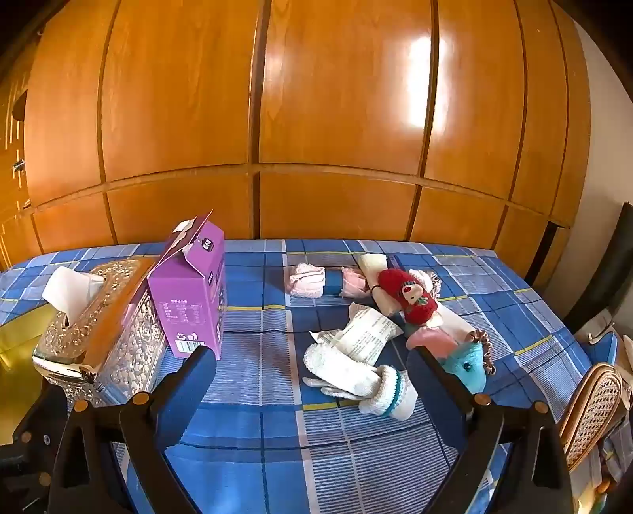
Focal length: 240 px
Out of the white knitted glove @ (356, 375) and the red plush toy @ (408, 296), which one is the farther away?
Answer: the red plush toy
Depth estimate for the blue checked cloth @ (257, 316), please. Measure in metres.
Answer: 0.330 m
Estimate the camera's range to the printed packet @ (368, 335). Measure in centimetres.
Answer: 27.6 cm
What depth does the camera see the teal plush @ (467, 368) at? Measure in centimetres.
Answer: 20.4 cm
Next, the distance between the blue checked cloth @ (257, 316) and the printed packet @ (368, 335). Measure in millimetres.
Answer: 152 mm
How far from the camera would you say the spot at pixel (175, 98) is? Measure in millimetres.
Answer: 337 mm
